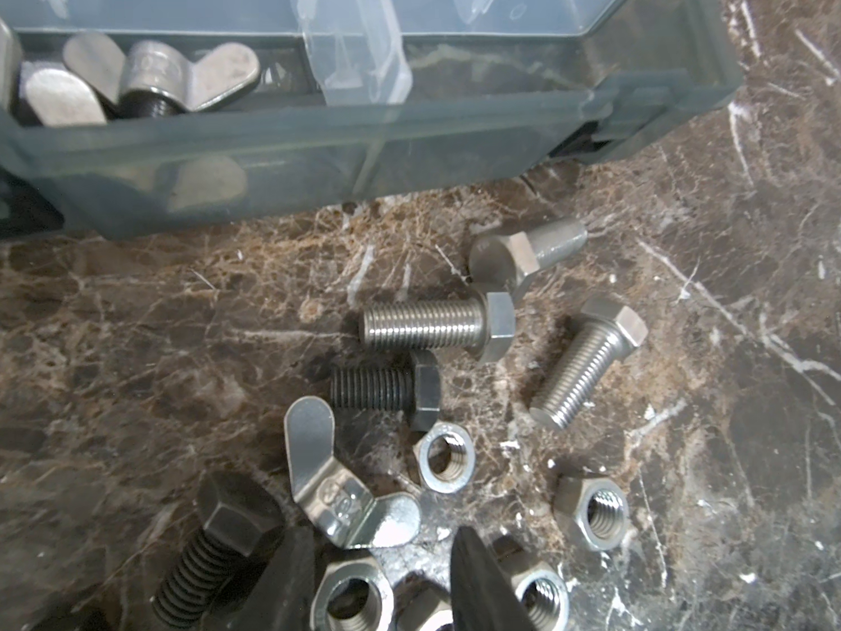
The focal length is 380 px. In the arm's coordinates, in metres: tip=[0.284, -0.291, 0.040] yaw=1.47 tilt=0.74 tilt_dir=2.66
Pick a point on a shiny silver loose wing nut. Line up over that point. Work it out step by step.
Shiny silver loose wing nut: at (342, 478)
Spot straight below the gripper: (361, 531)
Offset right in the image ≈ -0.006 m
Offset up in the image ≈ 0.014 m
Image right, in the arm's axes = (cos(yaw), sin(yaw)) = (cos(1.47), sin(1.47)) = (0.101, 0.995)
Image up, in the arm's axes = (-sin(yaw), cos(yaw)) = (-0.995, 0.101)
Move = offset right * image right + offset up * image up = -0.006 * (0.101, 0.995) + 0.014 * (-0.995, 0.101) = (-0.015, -0.005) m
Goal = tip + move = (0.284, -0.291) + (-0.015, -0.005) = (0.269, -0.296) m
Length of the move = sqrt((-0.015)^2 + (-0.005)^2) = 0.016 m
Lined up already (within 0.02 m)? 0.016 < 0.02, so yes
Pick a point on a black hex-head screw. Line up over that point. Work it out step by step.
Black hex-head screw: at (220, 555)
Spot straight below the gripper: (361, 531)
Offset right in the image ≈ -0.038 m
Offset up in the image ≈ -0.002 m
Image right, in the arm's axes = (cos(yaw), sin(yaw)) = (cos(1.47), sin(1.47)) = (0.101, 0.995)
Image up, in the arm's axes = (-sin(yaw), cos(yaw)) = (-0.995, 0.101)
Move = offset right * image right + offset up * image up = -0.038 * (0.101, 0.995) + (-0.002) * (-0.995, 0.101) = (-0.002, -0.038) m
Goal = tip + move = (0.284, -0.291) + (-0.002, -0.038) = (0.282, -0.329) m
Length of the move = sqrt((-0.002)^2 + (-0.038)^2) = 0.038 m
Lined up already (within 0.02 m)? 0.038 >= 0.02, so no
